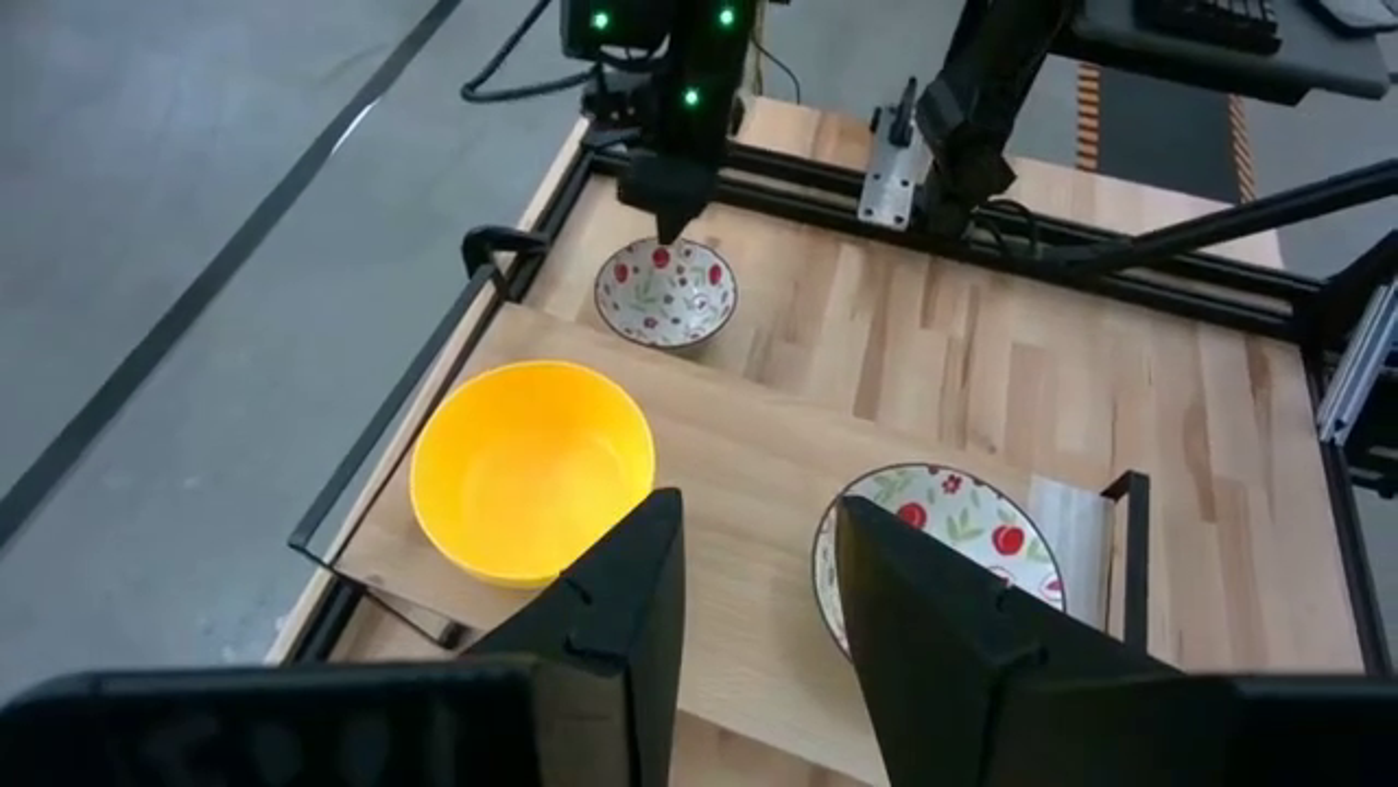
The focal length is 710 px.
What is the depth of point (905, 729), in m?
0.080
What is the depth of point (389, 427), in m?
0.424
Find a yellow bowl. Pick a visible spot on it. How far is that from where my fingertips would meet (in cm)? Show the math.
Where the fingertips would meet: at (770, 525), depth ≈ 11.0 cm
Yellow bowl: at (531, 468), depth ≈ 41.6 cm
Forward = object depth - fingertip depth = 41.6 - 11.0 = 30.6 cm
Right of the fingertips ≈ -11.2 cm
Down from the fingertips ≈ 2.1 cm
Distance = √(forward² + right² + down²) = √(30.6² + (-11.2)² + 2.1²) = 32.7 cm
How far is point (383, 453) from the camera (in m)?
0.416
